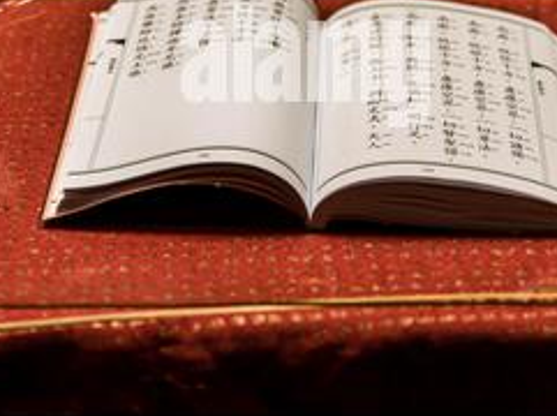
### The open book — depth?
1.63 m

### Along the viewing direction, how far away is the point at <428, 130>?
1.59 m

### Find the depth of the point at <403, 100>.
1.62 m

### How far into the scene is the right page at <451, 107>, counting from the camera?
1.61 m

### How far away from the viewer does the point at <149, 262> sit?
1.54 m

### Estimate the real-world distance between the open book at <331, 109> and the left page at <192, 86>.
0.10 m

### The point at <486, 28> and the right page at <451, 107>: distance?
0.13 m

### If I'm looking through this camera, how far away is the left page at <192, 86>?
1.63 m

